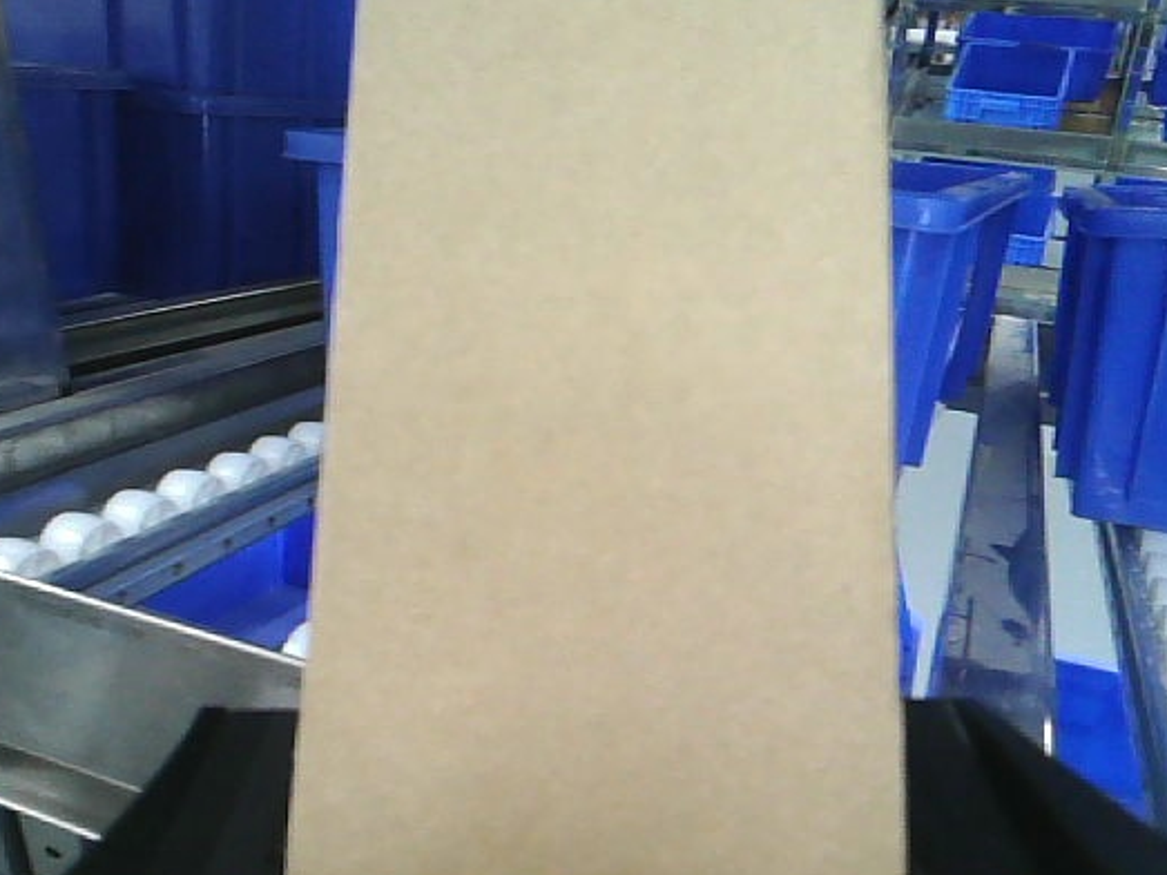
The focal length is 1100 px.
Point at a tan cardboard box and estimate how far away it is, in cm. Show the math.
Position in the image: (596, 514)
Edge pixels: (320, 511), (893, 511)
Span in the image = 893 - 320 = 573 px
Actual span ≈ 4.6 cm
Depth = focal length · actual span / span in the image = 1100 · 4.6 / 573 = 8.8 cm
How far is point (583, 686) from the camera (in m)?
0.087
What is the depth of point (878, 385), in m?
0.089
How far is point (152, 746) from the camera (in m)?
0.406
